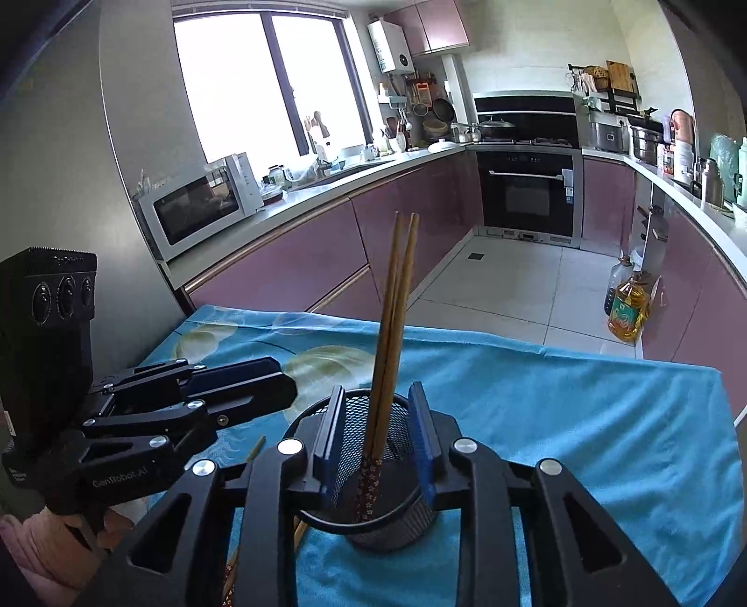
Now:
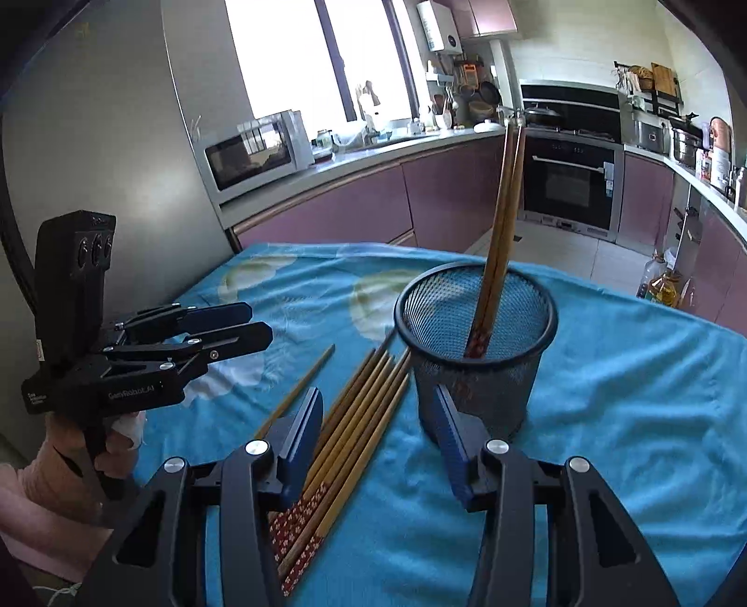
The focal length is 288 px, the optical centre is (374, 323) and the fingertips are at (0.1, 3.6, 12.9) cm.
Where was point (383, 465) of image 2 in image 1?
[306, 558]
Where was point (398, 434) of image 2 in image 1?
[318, 532]
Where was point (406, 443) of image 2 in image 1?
[324, 540]
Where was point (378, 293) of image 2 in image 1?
[306, 376]
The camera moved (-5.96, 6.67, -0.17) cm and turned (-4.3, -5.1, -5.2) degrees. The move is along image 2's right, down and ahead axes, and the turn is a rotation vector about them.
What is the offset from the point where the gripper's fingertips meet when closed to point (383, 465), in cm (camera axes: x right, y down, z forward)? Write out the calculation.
In image 1: (306, 558)
Lens distortion: too large to triangulate
Estimated depth ≈ 18.4 cm
Right of the camera ≈ 0.6 cm
Down from the camera ≈ 10.0 cm
Offset = (right, down, depth) − fingertips = (0.6, 10.0, 18.4) − (0.1, 3.6, 12.9) = (0.5, 6.4, 5.5) cm
Would the fingertips close on that exact spot? no
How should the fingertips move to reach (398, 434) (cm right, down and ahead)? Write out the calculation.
In image 1: (318, 532)
Lens distortion: too large to triangulate
Estimated depth ≈ 20.1 cm
Right of the camera ≈ 1.8 cm
Down from the camera ≈ 8.3 cm
Offset = (right, down, depth) − fingertips = (1.8, 8.3, 20.1) − (0.1, 3.6, 12.9) = (1.7, 4.7, 7.2) cm
Would the fingertips close on that exact spot? no
